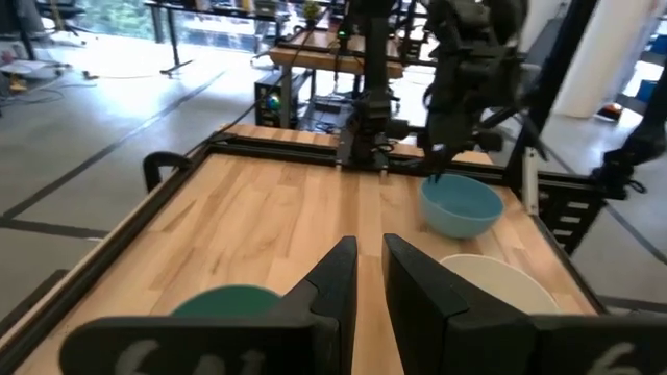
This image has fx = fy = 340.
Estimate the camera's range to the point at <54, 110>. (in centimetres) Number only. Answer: 270.7
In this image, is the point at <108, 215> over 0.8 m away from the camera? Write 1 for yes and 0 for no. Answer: 1
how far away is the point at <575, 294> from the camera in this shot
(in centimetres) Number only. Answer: 53.1
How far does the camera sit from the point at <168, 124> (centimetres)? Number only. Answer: 271.3
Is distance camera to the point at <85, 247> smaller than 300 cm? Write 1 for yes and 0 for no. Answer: 1
